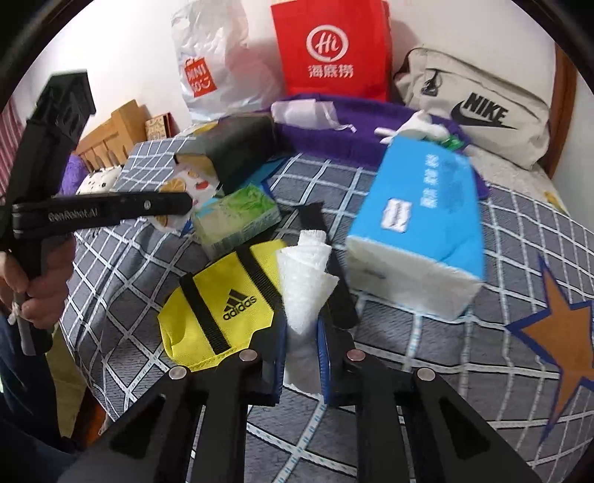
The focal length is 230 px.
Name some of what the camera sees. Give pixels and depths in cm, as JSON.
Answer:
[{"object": "bed", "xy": [464, 353], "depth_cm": 11.3}, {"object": "blue tissue pack", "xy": [420, 230], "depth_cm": 11.8}, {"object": "white tissue", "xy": [304, 282], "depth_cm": 10.1}]

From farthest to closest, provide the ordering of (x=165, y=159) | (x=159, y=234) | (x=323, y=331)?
(x=165, y=159)
(x=159, y=234)
(x=323, y=331)

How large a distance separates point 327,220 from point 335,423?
16.8 cm

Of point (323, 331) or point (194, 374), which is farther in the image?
point (323, 331)

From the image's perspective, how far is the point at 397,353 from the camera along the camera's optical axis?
12.9 centimetres

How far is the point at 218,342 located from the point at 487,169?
1.355 ft

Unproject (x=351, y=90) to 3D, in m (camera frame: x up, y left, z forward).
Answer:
(0.331, -0.102, 0.372)

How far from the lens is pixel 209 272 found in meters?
0.156

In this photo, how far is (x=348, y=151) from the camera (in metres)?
0.255

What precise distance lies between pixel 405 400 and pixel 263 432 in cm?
9.6

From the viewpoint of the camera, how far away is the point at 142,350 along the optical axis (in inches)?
5.64

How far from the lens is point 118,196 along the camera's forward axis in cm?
10.1

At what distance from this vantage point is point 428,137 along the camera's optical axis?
231 millimetres

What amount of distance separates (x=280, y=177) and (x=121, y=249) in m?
0.222

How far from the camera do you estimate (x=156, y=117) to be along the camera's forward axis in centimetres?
66.5

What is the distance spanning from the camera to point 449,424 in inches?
1.74

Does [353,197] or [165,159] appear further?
[165,159]

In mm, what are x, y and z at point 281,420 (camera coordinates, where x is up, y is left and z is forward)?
(-103, 12, 113)
